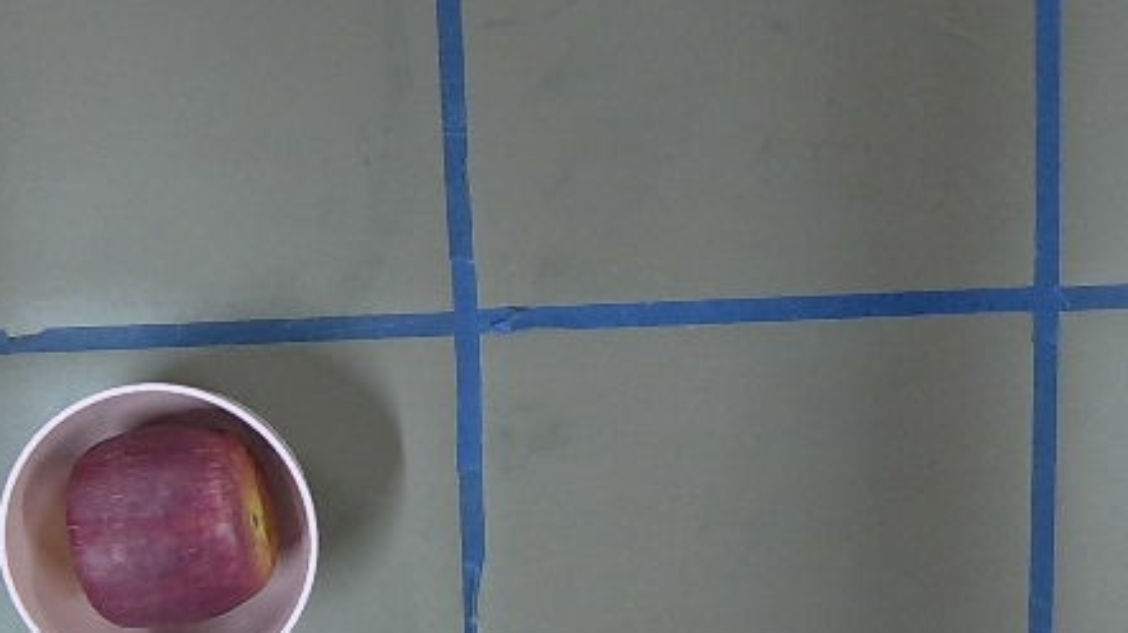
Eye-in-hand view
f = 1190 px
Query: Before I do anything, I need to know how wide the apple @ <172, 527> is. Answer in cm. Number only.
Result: 7
